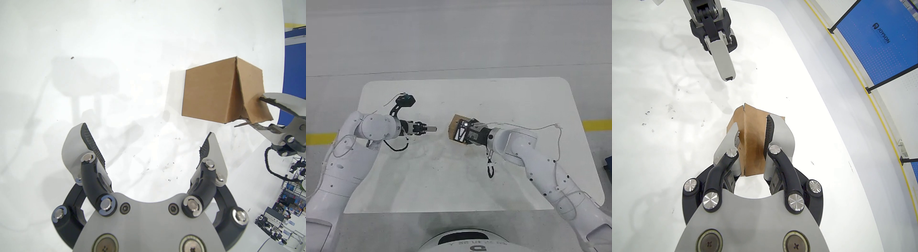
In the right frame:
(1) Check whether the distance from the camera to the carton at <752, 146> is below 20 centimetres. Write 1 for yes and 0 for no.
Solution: 1
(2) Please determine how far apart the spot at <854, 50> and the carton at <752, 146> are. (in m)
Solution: 3.169 metres
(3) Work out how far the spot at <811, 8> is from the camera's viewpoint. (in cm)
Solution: 224.4 centimetres
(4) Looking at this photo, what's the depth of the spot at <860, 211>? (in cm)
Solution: 29.0 centimetres
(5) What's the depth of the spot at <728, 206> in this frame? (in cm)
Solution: 5.8 centimetres
